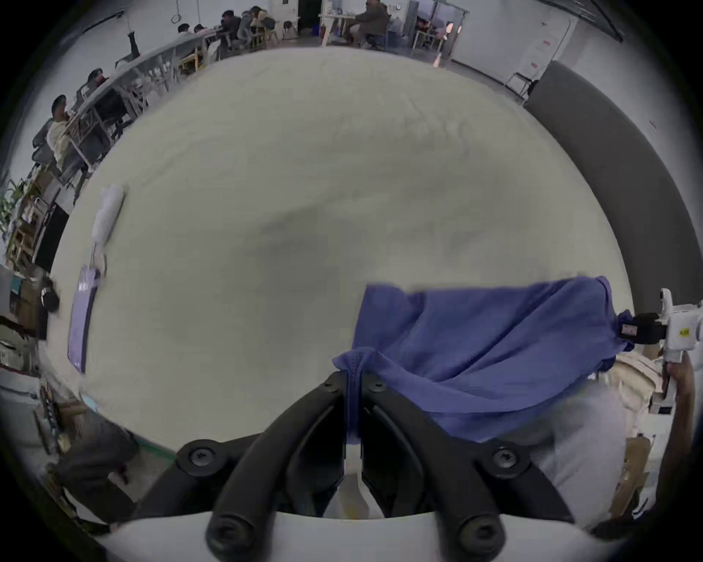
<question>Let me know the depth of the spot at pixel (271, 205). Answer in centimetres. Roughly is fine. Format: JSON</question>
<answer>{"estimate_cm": 22}</answer>
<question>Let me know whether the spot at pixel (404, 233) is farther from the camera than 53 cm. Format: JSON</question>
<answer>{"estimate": false}</answer>
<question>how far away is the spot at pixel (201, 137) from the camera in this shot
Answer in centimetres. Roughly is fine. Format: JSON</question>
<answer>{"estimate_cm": 26}</answer>
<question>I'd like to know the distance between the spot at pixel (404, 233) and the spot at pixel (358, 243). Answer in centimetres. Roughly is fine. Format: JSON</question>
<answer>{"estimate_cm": 5}</answer>
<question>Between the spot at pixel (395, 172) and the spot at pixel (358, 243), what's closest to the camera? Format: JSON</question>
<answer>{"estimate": "spot at pixel (358, 243)"}</answer>
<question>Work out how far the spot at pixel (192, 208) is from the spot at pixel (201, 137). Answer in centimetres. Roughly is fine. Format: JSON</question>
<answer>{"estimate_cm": 19}</answer>
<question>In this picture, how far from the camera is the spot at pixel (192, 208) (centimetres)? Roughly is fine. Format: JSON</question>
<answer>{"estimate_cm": 21}</answer>
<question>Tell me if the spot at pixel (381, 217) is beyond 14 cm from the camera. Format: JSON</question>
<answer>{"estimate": true}</answer>
